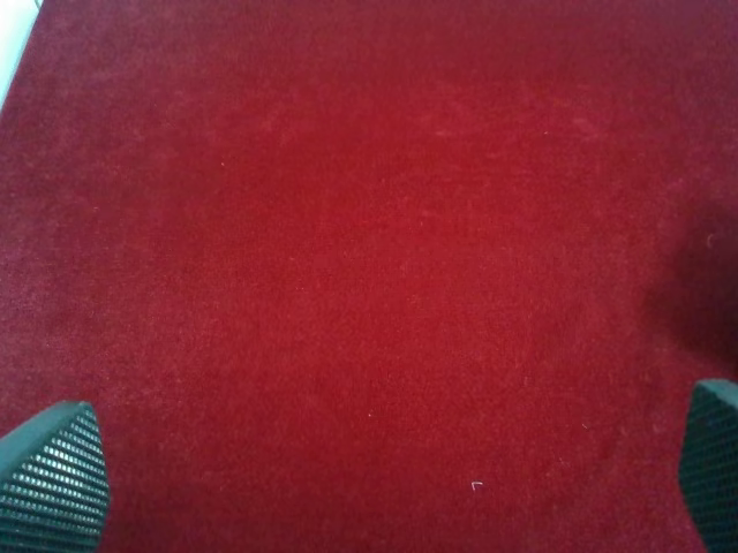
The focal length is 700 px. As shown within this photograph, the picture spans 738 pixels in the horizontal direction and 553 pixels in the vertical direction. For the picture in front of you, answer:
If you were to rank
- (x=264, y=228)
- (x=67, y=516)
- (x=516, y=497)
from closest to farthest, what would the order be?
1. (x=67, y=516)
2. (x=516, y=497)
3. (x=264, y=228)

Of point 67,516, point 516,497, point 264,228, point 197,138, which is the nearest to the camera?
point 67,516

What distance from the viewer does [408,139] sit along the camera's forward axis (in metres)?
0.489

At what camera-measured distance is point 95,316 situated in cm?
41.5

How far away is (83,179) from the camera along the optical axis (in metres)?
0.472

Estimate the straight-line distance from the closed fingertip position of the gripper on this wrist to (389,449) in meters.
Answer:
0.255

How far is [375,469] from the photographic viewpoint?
36.2cm

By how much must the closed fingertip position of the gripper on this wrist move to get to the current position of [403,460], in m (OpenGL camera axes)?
(0.012, -0.066, -0.244)

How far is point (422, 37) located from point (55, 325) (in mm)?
337

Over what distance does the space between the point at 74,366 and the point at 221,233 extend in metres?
0.117

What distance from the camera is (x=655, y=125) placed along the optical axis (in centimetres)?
49.3

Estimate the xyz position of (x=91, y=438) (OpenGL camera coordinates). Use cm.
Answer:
(-4.6, -2.6, -11.6)

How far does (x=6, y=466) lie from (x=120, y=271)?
357 millimetres

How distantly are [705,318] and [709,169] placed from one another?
0.118 meters

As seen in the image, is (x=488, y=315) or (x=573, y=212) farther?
(x=573, y=212)

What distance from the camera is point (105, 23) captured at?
561mm

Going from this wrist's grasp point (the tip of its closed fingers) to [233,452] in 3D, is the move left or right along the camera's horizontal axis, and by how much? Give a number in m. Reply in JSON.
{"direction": "left", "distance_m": 0.076}

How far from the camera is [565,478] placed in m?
0.358

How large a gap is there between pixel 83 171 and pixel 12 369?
14.7 centimetres

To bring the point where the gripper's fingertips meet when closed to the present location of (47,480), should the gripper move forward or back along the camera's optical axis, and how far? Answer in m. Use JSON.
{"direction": "back", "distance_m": 0.019}

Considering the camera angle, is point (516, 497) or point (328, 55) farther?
point (328, 55)

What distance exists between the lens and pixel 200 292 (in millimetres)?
423

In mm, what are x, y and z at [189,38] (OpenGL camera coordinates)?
(-142, 186, -550)

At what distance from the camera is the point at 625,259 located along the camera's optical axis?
43.2cm

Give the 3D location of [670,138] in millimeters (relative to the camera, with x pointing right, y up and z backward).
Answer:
(204, 96, -486)

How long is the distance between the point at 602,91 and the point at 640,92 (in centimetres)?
2.7

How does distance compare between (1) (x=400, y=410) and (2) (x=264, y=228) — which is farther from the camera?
(2) (x=264, y=228)
